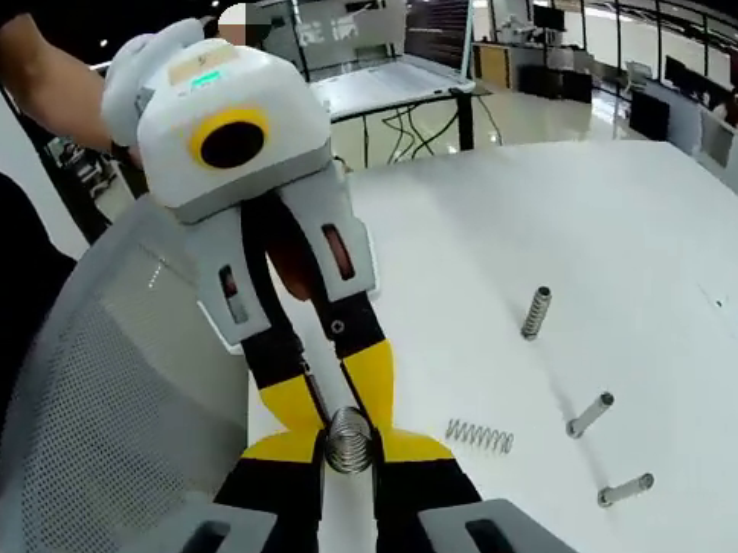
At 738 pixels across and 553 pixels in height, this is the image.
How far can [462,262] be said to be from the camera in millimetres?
358

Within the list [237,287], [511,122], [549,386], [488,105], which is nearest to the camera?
[237,287]

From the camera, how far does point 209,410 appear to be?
0.302 m

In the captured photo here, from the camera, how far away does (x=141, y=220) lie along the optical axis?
0.271m

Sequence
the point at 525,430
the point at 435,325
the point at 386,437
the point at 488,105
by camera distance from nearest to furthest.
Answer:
1. the point at 386,437
2. the point at 525,430
3. the point at 435,325
4. the point at 488,105

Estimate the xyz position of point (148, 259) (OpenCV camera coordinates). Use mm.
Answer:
(-228, -20, 280)

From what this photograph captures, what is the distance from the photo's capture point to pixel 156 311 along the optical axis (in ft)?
0.909

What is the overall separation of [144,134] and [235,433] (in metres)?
0.354

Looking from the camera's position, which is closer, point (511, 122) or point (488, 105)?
point (511, 122)

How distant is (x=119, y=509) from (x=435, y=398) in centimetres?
28.2

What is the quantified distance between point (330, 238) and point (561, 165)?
22.81 inches

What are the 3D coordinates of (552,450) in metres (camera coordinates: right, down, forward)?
(0.146, 0.131, 0.195)

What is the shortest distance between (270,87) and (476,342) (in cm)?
26.2

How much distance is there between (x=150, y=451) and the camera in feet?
0.690

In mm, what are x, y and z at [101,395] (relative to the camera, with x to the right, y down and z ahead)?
(-219, 97, 185)

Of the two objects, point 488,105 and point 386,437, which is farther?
point 488,105

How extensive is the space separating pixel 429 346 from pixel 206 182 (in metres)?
0.234

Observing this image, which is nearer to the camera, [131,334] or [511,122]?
[131,334]

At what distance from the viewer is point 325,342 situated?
305 mm

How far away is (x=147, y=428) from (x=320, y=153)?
0.913 feet

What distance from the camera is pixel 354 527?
0.177 m

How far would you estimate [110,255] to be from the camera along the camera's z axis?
231 millimetres

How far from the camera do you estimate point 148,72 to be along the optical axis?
0.267ft
